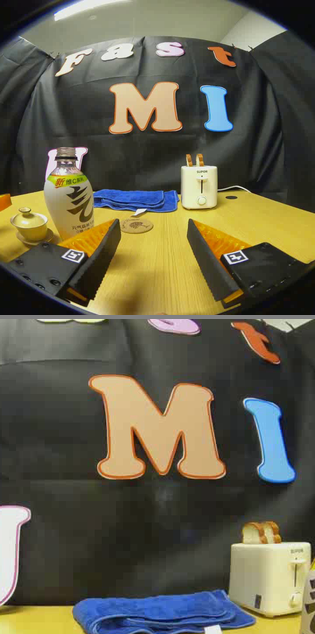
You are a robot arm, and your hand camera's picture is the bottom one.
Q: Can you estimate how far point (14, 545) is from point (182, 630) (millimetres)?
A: The distance is about 429 millimetres.
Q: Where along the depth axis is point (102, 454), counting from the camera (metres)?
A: Looks like 0.683 metres.
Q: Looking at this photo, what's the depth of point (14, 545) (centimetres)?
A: Roughly 57.4 centimetres from the viewpoint.
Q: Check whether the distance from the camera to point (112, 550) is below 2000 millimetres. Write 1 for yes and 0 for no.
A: 1
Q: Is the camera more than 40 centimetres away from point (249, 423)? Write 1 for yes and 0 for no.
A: 1
